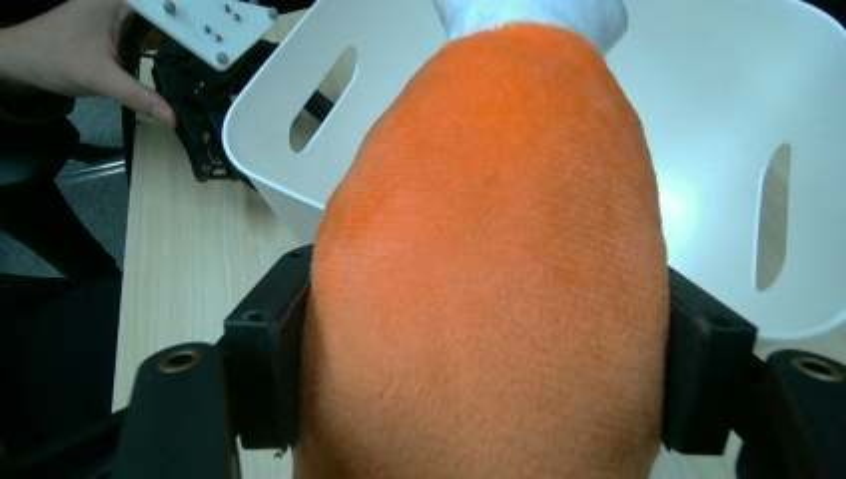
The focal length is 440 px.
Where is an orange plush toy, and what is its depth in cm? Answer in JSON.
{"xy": [485, 334], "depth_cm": 6.3}
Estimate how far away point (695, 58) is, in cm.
25.8
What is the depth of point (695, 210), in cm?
30.4
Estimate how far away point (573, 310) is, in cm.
6.4
